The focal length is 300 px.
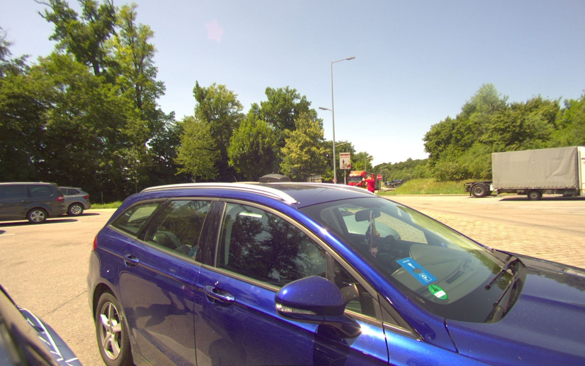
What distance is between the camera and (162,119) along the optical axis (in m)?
42.5

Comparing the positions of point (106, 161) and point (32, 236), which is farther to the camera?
point (106, 161)

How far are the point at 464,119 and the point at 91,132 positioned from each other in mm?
50711

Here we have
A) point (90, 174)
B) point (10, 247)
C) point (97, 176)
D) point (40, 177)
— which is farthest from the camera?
point (97, 176)

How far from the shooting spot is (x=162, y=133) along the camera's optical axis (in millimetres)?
39228

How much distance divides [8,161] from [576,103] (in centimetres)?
5614

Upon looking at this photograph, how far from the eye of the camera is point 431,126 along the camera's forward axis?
51.7 metres

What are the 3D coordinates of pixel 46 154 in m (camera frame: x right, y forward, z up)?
(-19.30, 24.28, 2.13)

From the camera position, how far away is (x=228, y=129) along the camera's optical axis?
164ft

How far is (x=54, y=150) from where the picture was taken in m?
24.6

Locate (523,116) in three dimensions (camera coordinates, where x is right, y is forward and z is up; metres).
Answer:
(26.65, 34.35, 7.19)

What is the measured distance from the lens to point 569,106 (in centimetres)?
3668

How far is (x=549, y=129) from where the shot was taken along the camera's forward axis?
124 feet

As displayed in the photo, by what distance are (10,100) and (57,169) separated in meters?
5.52

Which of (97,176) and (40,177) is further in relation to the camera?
(97,176)

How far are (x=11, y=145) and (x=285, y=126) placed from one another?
180 ft

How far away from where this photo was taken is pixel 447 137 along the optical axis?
45757 millimetres

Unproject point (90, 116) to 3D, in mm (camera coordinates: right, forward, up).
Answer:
(-16483, 25366, 5331)

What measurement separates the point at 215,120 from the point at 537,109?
44.3 m

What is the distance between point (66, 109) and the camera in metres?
25.6

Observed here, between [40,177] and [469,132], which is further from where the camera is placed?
[469,132]

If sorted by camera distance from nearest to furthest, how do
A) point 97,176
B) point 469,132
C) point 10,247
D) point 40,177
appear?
point 10,247, point 40,177, point 97,176, point 469,132

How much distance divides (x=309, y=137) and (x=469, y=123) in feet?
115
